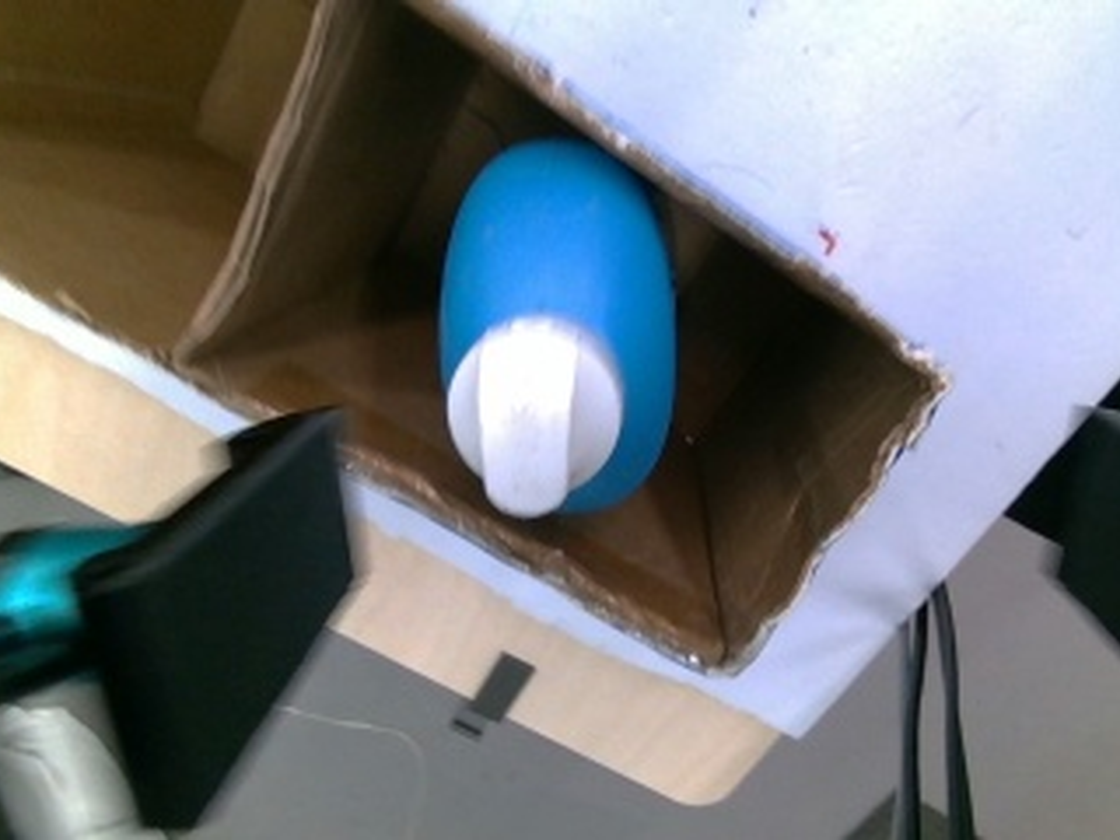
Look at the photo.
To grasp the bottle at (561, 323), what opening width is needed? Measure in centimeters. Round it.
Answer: Approx. 5 cm
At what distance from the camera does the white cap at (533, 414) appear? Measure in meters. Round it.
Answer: Approx. 0.13 m
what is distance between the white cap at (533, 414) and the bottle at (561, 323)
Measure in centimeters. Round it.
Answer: Approx. 2 cm
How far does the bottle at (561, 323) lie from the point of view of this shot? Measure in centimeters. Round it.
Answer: Approx. 14 cm
